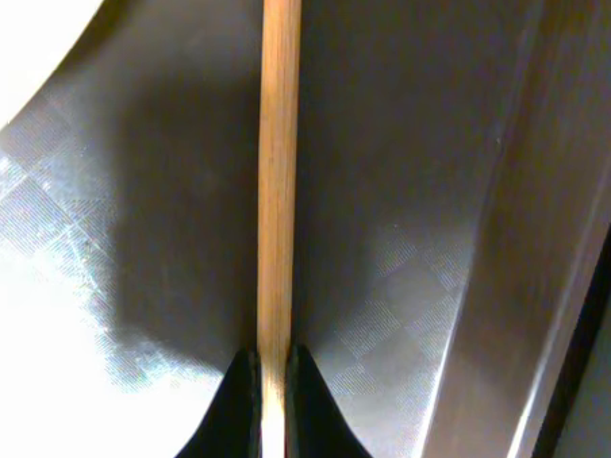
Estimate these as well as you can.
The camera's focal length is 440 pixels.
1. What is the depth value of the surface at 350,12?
8.0cm
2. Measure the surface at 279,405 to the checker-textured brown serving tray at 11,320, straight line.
5.9cm
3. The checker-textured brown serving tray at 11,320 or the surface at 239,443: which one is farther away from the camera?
the checker-textured brown serving tray at 11,320
